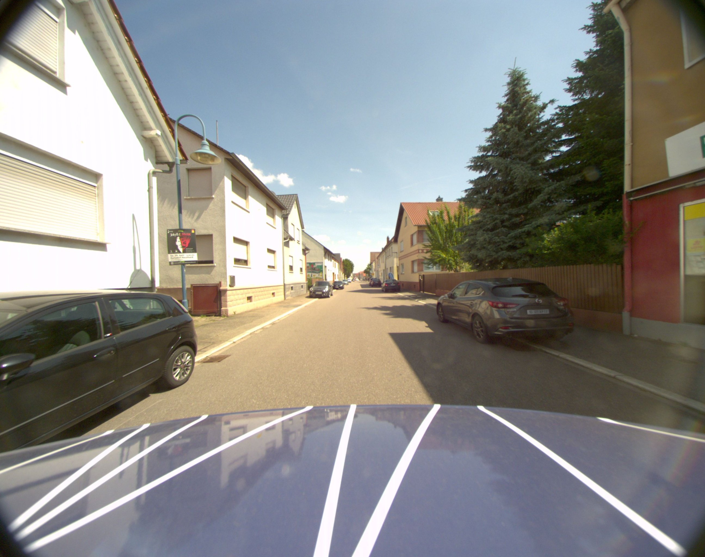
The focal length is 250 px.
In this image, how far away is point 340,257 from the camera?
77.6 meters

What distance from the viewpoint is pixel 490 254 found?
30.4ft

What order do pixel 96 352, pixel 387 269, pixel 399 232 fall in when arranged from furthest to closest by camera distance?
pixel 387 269, pixel 399 232, pixel 96 352

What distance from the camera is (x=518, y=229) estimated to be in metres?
9.97

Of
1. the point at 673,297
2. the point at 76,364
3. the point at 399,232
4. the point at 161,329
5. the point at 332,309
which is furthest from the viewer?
the point at 399,232

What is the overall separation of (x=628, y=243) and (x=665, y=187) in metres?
1.19

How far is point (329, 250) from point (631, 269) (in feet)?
138

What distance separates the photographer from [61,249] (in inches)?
181

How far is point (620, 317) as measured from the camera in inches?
229

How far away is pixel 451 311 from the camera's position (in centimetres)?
740

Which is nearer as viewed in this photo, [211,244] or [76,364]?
[76,364]

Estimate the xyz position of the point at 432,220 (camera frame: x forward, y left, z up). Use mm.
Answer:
(18129, -5725, 4421)

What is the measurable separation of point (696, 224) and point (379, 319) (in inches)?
307

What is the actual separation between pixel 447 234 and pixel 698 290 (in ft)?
43.3

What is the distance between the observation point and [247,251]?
12733 mm

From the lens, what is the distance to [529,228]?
27.4 ft

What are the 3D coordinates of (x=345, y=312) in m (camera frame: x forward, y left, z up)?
(12.20, 0.41, -1.52)

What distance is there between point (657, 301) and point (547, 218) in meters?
4.60

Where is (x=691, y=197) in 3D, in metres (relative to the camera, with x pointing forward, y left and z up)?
(4.54, -6.19, 1.54)

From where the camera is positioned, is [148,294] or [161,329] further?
[148,294]

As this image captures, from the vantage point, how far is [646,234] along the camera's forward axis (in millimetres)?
5247

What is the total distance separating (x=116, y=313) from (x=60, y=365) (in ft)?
2.21

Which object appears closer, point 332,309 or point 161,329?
point 161,329
